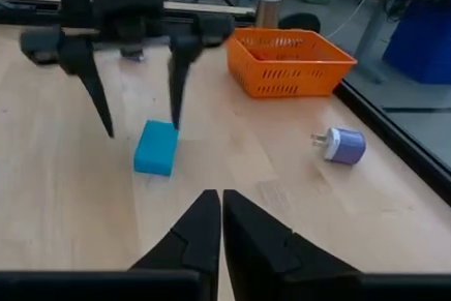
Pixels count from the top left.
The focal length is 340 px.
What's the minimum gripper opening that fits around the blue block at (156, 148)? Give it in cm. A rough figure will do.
It's about 3 centimetres across.
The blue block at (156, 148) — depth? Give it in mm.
About 311 millimetres from the camera.
